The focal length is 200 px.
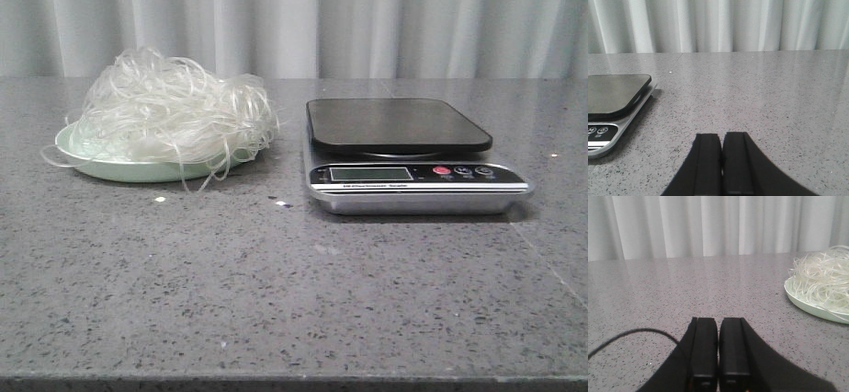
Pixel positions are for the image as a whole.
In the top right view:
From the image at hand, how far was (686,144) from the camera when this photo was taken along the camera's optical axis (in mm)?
259

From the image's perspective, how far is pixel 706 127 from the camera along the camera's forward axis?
0.293 meters

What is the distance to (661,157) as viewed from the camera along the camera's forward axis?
0.240 metres

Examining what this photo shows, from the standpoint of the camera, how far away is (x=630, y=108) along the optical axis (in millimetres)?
299

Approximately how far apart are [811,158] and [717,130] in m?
0.122

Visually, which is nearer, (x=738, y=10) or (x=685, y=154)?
(x=685, y=154)

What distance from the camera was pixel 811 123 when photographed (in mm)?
300

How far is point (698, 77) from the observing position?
48.1 centimetres

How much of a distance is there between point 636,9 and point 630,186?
23.80 inches

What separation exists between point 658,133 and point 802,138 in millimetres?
196

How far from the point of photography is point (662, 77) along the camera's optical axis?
1.583ft

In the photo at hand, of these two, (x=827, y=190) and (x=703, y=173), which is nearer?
(x=703, y=173)

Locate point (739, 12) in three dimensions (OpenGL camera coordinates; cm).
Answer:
(7.5, 26.9, -67.6)

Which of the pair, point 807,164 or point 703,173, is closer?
point 703,173

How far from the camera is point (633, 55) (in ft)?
2.203

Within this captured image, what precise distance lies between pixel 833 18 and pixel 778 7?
7.60 inches

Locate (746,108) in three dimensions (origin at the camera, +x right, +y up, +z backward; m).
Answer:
(0.050, -0.026, -0.340)
